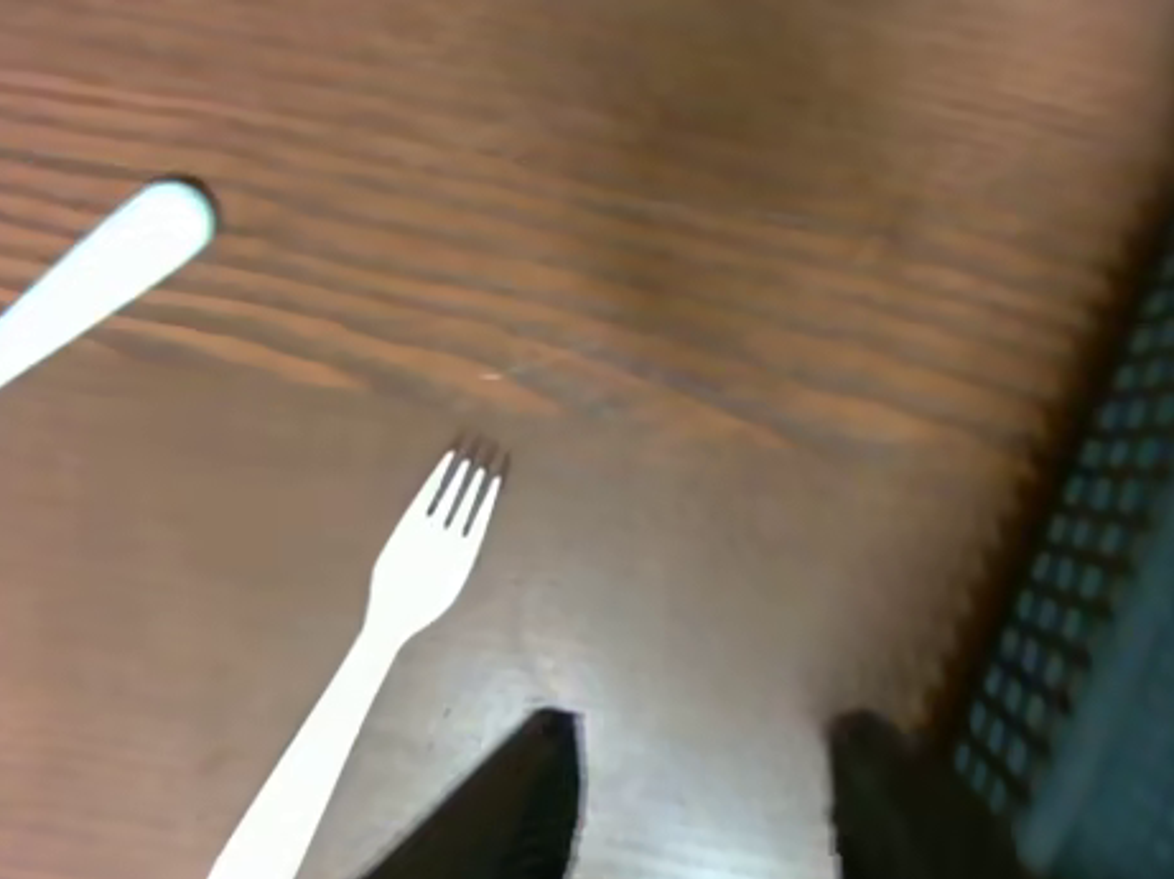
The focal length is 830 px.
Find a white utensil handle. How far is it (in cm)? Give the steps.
Position in the image: (151, 238)
Opposite edges: (38, 281), (81, 332)
Apparent span = √((81 - 38)² + (332 - 281)²) = 67 px
Real span ≈ 1.9 cm
Distance = focal length · real span / apparent span = 830 · 1.9 / 67 = 23.5 cm
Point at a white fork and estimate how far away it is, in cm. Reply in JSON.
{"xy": [426, 556], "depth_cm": 25.4}
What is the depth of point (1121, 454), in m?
0.237
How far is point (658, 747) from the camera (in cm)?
26.4
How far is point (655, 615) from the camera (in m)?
0.263
